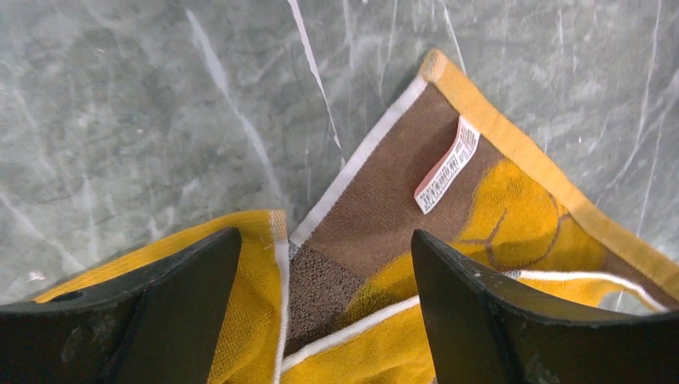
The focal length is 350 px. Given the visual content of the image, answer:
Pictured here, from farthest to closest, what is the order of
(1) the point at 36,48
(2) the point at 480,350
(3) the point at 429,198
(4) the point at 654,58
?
(4) the point at 654,58, (3) the point at 429,198, (1) the point at 36,48, (2) the point at 480,350

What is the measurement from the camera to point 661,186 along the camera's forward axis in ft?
0.786

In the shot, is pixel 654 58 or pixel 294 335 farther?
pixel 654 58

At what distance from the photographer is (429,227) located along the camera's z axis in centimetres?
18.4

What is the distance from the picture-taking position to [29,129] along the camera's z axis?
0.406 feet

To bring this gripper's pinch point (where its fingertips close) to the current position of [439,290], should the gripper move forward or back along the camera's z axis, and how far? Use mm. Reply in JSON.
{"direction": "back", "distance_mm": 40}

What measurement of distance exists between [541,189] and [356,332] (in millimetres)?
134

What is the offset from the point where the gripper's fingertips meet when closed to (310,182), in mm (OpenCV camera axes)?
(-7, -23, 11)

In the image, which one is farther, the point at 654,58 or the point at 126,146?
the point at 654,58

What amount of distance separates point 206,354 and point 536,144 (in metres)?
0.196

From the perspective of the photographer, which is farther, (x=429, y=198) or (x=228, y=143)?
(x=429, y=198)

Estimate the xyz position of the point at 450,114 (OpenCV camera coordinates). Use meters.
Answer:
(0.056, -0.040, 0.174)

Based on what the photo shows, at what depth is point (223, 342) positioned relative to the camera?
5.97 inches

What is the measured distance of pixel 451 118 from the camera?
175 mm

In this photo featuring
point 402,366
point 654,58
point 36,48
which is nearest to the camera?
point 36,48

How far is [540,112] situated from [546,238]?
0.240 ft

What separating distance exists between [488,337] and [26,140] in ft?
0.532

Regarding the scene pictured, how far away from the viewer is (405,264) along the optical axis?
185 millimetres

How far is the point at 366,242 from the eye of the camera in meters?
0.176

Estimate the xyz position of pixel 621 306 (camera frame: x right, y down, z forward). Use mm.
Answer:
(213, 84, 257)

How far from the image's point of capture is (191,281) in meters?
0.102

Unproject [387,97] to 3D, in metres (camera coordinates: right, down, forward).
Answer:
(0.023, -0.046, 0.163)

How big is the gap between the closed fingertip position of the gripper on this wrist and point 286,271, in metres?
0.028

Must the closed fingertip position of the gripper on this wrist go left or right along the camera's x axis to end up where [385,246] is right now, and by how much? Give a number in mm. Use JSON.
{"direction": "right", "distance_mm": 31}

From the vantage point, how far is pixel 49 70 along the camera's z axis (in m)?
0.122

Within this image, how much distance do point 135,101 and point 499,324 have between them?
0.141m

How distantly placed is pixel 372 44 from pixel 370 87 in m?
0.019
